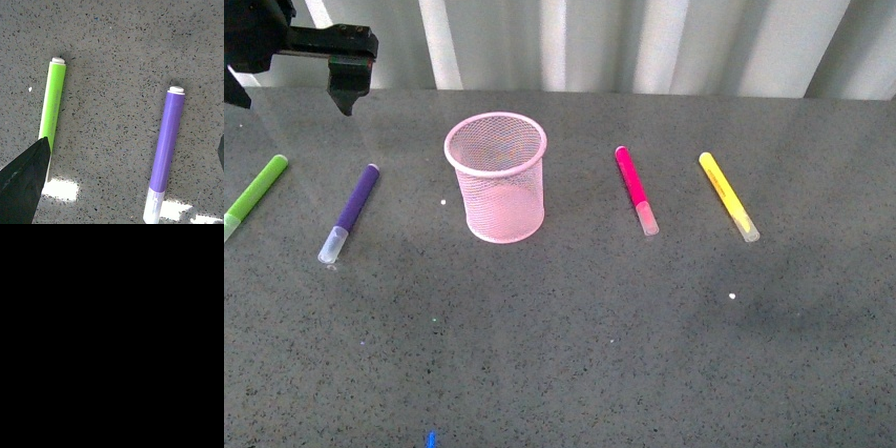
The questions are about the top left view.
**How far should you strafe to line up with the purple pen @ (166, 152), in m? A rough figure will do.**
0.04m to the right

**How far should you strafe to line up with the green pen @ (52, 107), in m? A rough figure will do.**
0.06m to the left

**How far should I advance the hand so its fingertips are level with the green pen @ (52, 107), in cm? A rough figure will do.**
9cm

